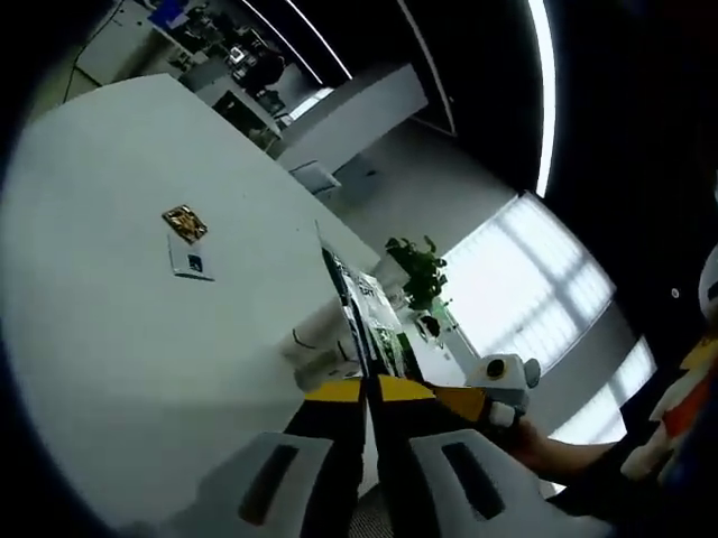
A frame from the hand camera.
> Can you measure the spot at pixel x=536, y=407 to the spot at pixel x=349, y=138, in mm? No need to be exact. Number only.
3868
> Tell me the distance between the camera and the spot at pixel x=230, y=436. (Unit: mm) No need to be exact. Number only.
144
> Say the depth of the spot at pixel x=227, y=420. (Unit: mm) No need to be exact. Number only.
154
